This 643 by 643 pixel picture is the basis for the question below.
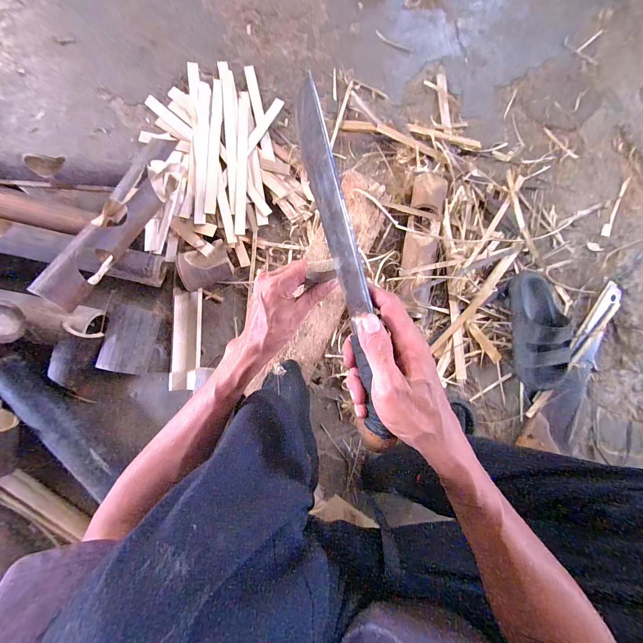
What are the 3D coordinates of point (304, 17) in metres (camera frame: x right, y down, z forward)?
(-0.041, -0.755, 0.759)

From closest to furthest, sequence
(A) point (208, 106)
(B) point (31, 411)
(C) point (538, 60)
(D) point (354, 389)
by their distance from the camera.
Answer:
(D) point (354, 389) < (B) point (31, 411) < (A) point (208, 106) < (C) point (538, 60)

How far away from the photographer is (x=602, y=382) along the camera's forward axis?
0.672 meters

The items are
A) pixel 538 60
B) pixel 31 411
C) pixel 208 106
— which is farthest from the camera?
pixel 538 60

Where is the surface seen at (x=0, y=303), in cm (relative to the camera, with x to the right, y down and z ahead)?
(-54.1, -3.0, 52.0)

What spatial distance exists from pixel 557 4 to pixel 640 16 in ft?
0.832

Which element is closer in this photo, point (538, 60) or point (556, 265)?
point (556, 265)

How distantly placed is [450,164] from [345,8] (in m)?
0.496

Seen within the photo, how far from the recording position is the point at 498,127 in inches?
28.81

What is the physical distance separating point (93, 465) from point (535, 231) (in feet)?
3.362

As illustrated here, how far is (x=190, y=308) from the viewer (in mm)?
650

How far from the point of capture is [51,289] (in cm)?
51.1

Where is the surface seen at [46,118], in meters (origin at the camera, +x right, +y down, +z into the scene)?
(-0.622, -0.460, 0.695)

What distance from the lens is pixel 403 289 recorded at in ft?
2.062

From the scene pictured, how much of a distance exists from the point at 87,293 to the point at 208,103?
481 millimetres

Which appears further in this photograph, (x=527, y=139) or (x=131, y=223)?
(x=527, y=139)

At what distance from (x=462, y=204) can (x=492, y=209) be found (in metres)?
0.079

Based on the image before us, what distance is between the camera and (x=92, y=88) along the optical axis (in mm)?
708

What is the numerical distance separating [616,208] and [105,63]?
1250mm

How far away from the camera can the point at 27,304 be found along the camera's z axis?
1.887 feet

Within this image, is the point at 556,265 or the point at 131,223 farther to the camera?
the point at 556,265

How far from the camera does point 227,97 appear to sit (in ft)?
2.264

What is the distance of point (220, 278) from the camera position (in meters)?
0.626
